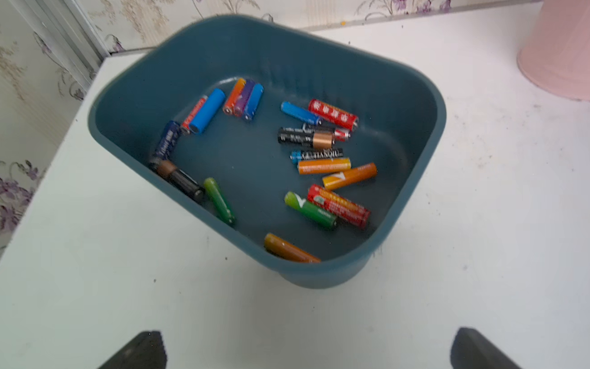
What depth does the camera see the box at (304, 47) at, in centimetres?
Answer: The distance between the lens and the box at (304, 47) is 25.8 centimetres.
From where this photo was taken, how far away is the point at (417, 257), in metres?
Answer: From where the picture was taken, the point at (417, 257) is about 0.204 metres away.
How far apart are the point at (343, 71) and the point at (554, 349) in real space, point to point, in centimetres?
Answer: The 3D distance between the point at (343, 71) and the point at (554, 349) comes to 22.1 centimetres.
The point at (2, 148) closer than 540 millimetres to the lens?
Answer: yes
